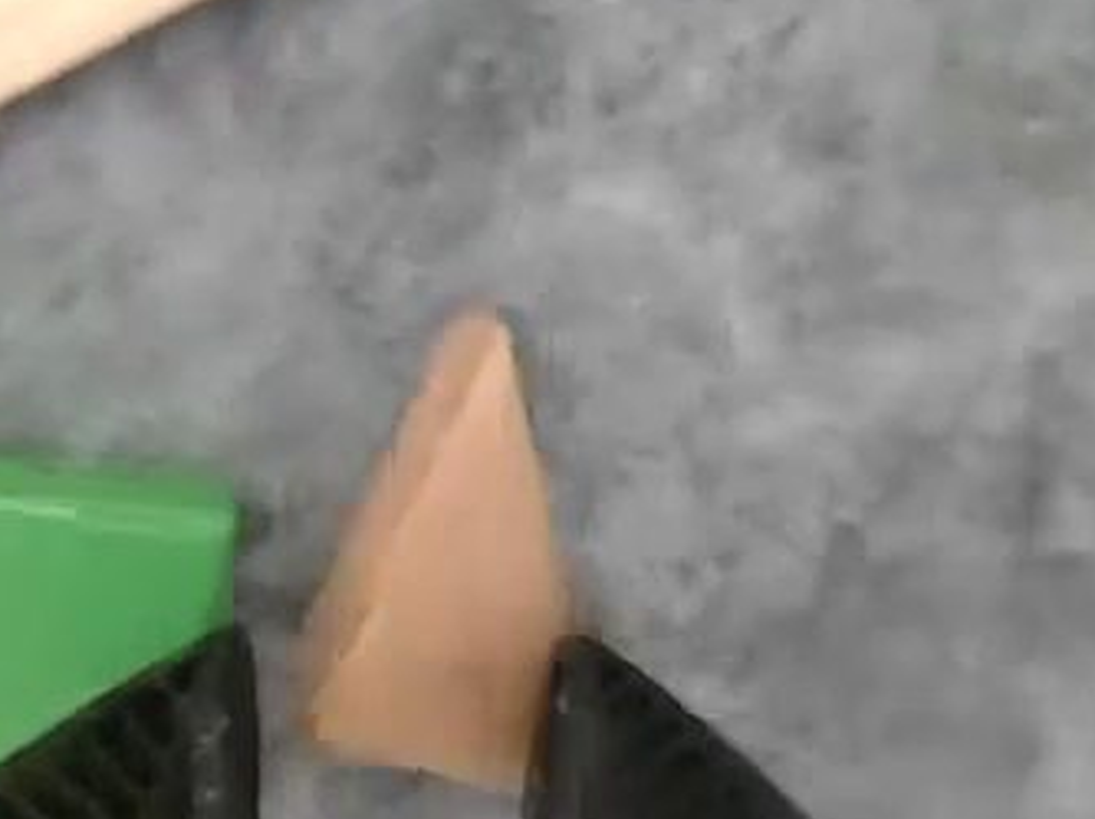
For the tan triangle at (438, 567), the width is 2.0cm.
